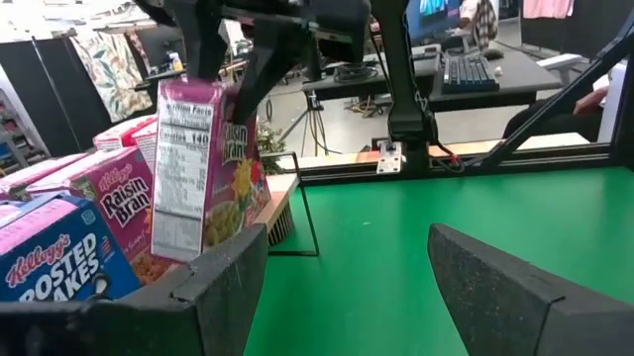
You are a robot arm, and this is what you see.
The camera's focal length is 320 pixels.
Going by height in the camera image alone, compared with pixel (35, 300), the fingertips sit higher.
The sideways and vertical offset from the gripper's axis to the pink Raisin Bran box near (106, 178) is 6.9 in to the left and 1.0 in down.
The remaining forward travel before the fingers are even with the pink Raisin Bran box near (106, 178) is 5.2 in.
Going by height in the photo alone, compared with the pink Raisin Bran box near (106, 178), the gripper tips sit lower.
